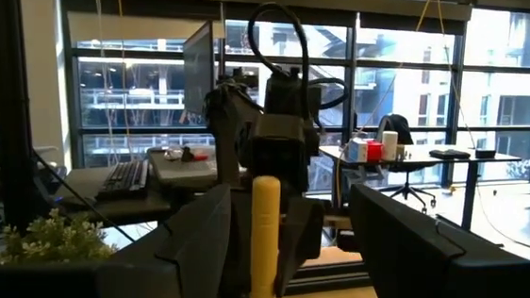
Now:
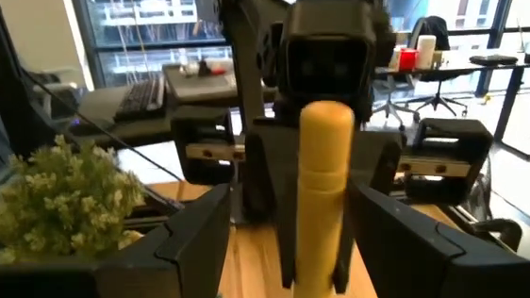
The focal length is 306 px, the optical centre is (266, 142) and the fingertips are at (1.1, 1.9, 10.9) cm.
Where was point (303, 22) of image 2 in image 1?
[262, 128]
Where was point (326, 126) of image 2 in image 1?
[266, 187]
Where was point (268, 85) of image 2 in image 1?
[242, 166]
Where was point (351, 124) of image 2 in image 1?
[280, 187]
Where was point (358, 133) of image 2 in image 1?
[296, 197]
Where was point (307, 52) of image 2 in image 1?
[264, 146]
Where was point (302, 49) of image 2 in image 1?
[261, 144]
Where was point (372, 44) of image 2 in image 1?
[303, 143]
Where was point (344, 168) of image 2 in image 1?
[277, 212]
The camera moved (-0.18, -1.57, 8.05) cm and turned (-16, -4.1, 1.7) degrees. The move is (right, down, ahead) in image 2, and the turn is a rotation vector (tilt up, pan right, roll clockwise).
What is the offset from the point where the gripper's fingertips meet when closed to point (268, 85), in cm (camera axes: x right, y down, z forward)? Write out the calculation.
In image 1: (242, 166)
Lens distortion: small
With the camera's turn undone = (242, 166) rotated by (16, 4.1, -1.7) degrees = (263, 80)
Parallax in x = 263 − 268 = -5 px, too small to triangulate
Estimated depth ≈ 31.7 cm
Right of the camera = (x − centre x) × depth / focal length = (268 − 266) × 31.7 / 306 = 0.2 cm
Down from the camera = (y − centre y) × depth / focal length = (85 − 142) × 31.7 / 306 = -5.9 cm
From the fingertips = (right, down, depth) − fingertips = (0.2, -5.9, 31.7) − (1.1, 1.9, 10.9) = (-0.9, -7.8, 20.8) cm
If I closed now, would that point be between the fingertips? no
